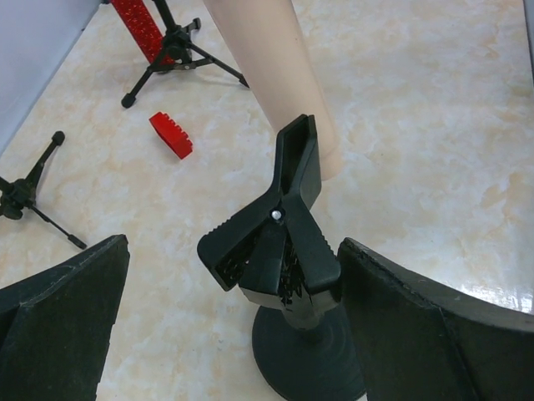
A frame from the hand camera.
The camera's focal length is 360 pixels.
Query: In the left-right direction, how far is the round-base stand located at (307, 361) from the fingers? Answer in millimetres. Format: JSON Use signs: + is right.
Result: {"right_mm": 67}
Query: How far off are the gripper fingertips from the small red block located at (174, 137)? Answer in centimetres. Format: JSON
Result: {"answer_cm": 31.7}
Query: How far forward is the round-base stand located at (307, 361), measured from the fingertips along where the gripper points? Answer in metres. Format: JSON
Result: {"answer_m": 0.011}
